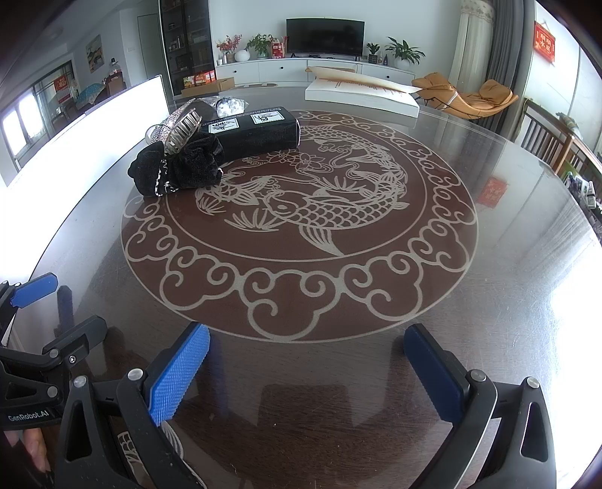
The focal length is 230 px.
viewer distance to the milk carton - no milk carton in view
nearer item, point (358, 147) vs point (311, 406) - point (311, 406)
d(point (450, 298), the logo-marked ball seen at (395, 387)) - can't see any logo-marked ball
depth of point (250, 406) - 3.7 inches
